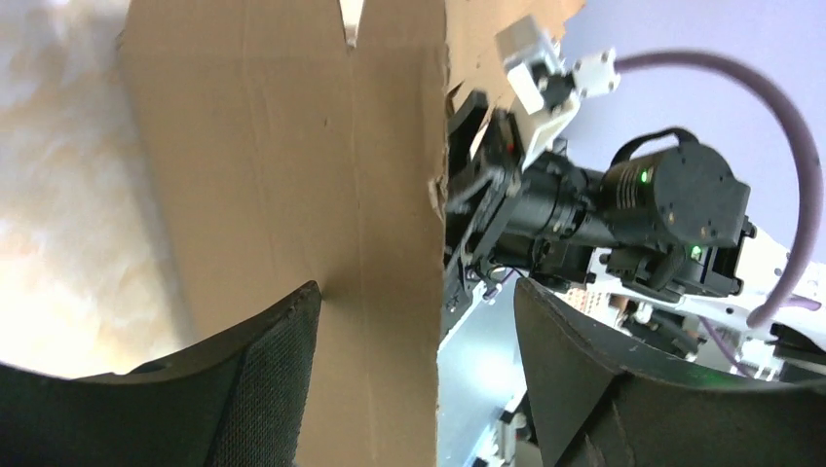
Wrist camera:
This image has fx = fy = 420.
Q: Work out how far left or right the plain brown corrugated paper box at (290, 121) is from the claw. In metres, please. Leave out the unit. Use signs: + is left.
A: 0.043
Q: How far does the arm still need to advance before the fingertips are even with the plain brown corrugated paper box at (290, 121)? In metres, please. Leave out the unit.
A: 0.037
